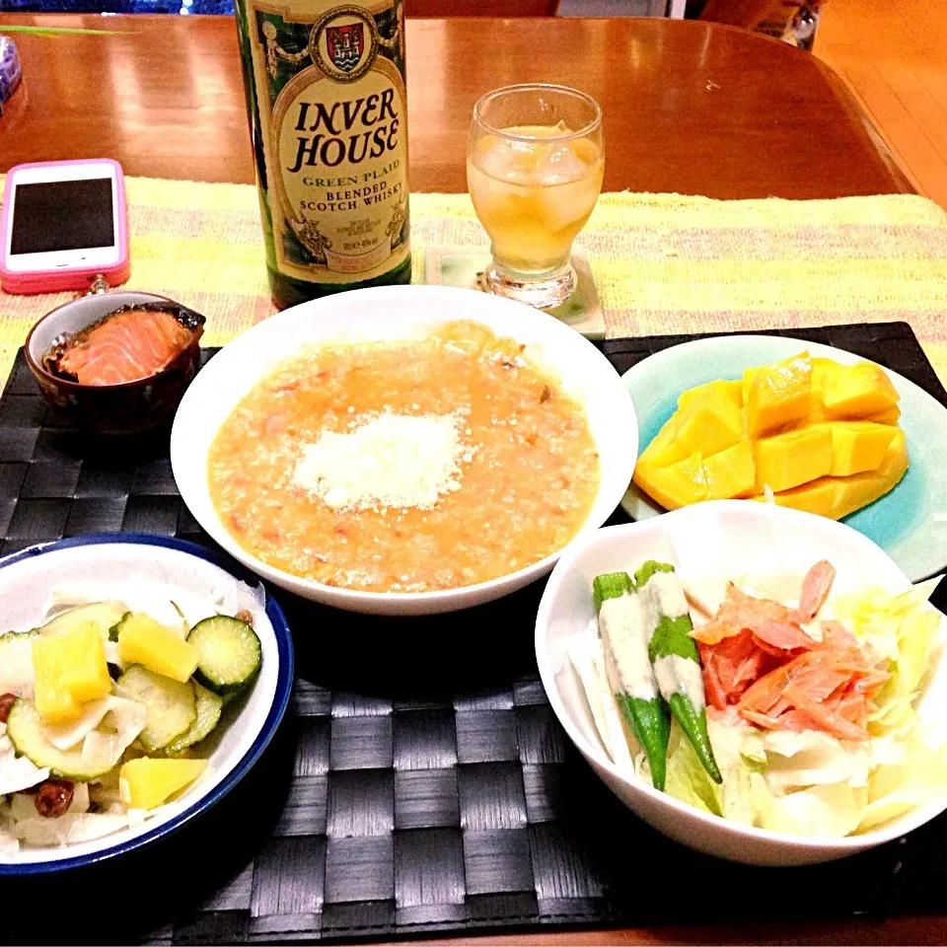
**Question:** what depth is the sliced mango at pixel (782, 439) at
I need it in cm. Reply in plain English.
**Answer:** It's 62.3 cm away.

**Question:** what depth is the glass coaster at
I need it in cm. Reply in plain English.
**Answer:** It's 78.0 cm away.

**Question:** what depth is the spot at (905, 769) at
I need it in cm. Reply in plain English.
**Answer:** It's 49.7 cm away.

**Question:** what depth is the spot at (183, 258) at
I need it in cm. Reply in plain English.
**Answer:** It's 79.9 cm away.

**Question:** what depth is the spot at (191, 742) at
I need it in cm. Reply in plain English.
**Answer:** It's 51.8 cm away.

**Question:** what depth is the drinking glass at
I need it in cm. Reply in plain English.
**Answer:** It's 70.8 cm away.

